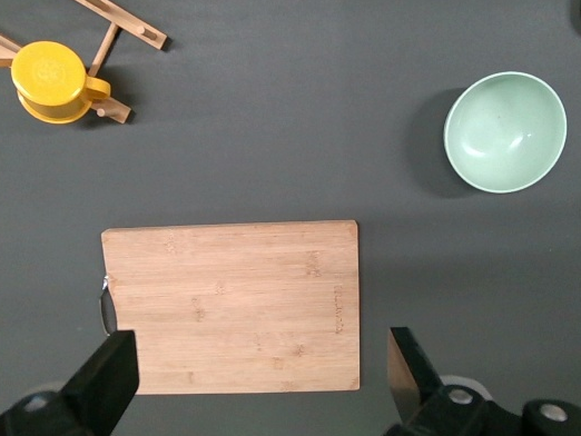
The along-axis distance from the fingertips to the board at (235,308) works out to 39.8 cm.
The side-to-side move that centers the gripper on the board at (235,308) is 6.5 cm left.
